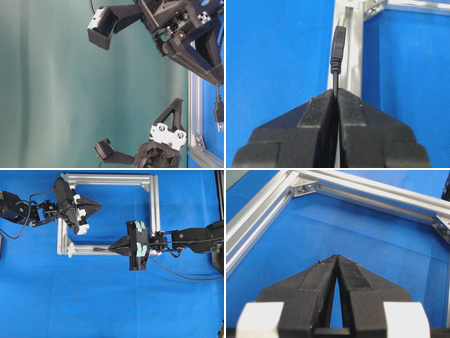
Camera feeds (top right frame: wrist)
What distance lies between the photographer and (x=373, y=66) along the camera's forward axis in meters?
0.26

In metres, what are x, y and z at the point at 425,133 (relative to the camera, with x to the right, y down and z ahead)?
(0.079, 0.045, 0.236)

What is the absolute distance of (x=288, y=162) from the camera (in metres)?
0.08

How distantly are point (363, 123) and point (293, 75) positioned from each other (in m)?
0.17

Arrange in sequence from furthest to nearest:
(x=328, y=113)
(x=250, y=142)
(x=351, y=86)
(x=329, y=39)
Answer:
(x=329, y=39) > (x=351, y=86) > (x=328, y=113) > (x=250, y=142)

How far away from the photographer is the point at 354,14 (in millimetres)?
256

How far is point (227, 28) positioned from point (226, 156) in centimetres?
13.4

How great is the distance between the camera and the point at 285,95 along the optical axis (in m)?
0.24

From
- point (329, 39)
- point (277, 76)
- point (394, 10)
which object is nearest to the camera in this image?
point (277, 76)

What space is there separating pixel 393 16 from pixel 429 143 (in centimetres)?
14.7

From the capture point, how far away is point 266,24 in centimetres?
27.9

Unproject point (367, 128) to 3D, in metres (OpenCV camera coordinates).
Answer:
(0.010, 0.016, 0.091)

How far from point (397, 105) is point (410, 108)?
0.01 metres

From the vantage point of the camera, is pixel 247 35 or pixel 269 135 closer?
pixel 269 135

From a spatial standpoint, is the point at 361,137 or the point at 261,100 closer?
the point at 361,137

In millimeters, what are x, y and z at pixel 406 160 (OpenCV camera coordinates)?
(20, 23, 77)

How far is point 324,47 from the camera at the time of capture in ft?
0.89

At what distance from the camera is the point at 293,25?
0.28 m

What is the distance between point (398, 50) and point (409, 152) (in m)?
0.21

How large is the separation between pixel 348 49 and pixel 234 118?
12.0 centimetres

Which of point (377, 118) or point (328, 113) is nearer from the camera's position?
point (377, 118)

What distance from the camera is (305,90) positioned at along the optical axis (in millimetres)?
247

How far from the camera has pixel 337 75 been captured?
0.15m
